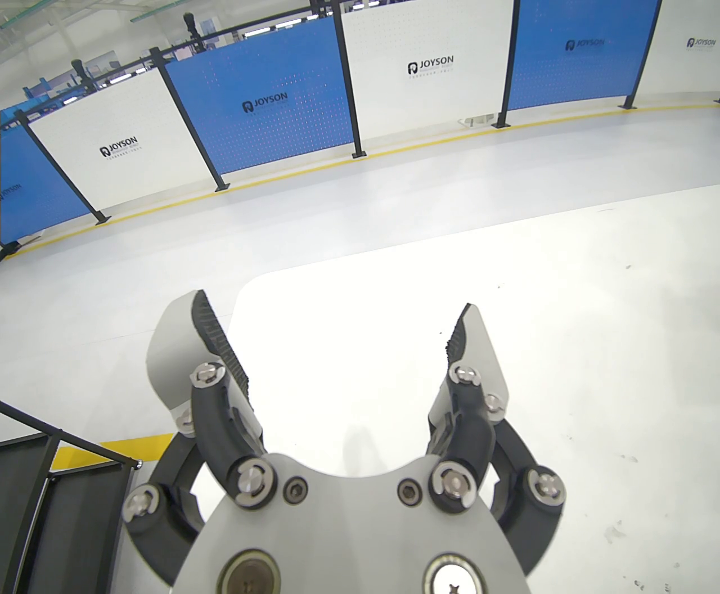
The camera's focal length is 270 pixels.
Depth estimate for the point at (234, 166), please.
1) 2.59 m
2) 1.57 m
1

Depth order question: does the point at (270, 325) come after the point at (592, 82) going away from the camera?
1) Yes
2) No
2

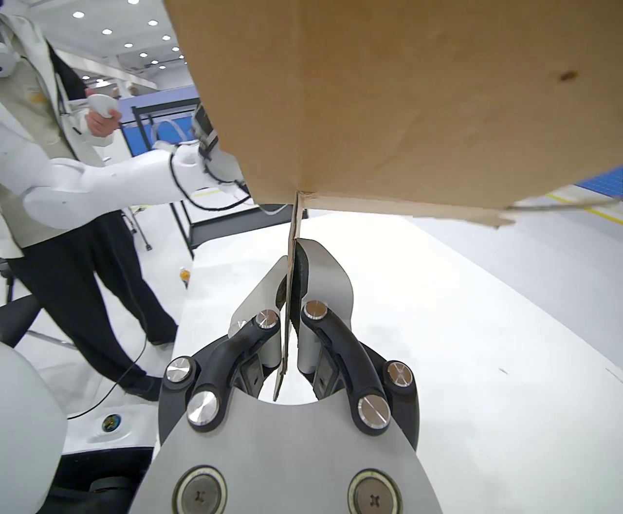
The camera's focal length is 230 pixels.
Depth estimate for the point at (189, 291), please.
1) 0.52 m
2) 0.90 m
1

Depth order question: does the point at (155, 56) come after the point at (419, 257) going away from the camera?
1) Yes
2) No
1

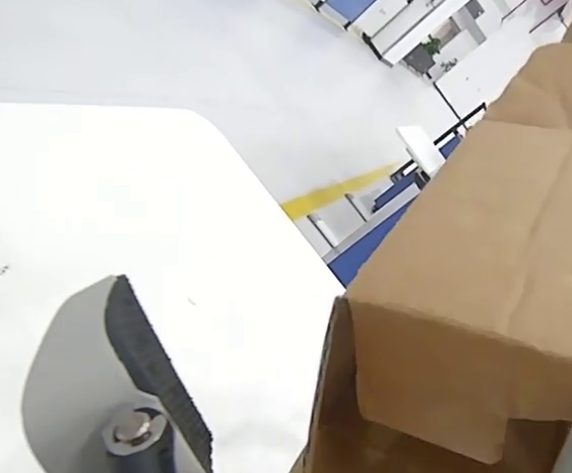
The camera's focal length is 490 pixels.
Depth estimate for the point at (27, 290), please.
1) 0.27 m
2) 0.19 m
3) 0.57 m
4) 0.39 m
4

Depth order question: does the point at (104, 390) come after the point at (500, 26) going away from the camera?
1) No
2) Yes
1

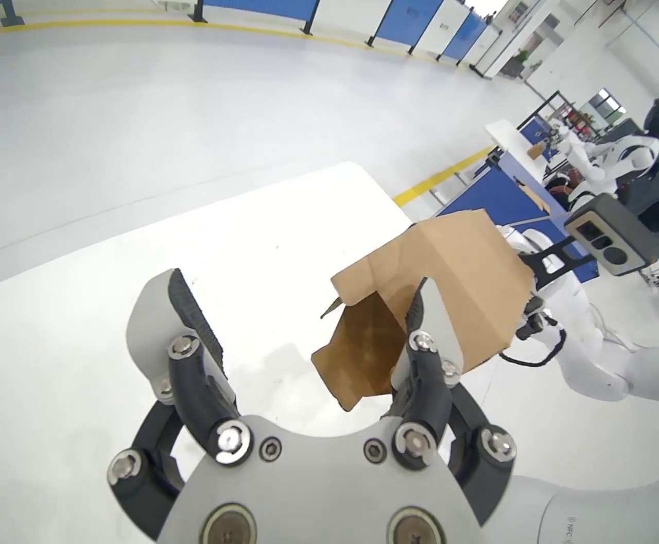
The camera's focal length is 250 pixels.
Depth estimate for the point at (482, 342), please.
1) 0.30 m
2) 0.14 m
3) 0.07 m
2

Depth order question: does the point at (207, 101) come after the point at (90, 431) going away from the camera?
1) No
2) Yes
2

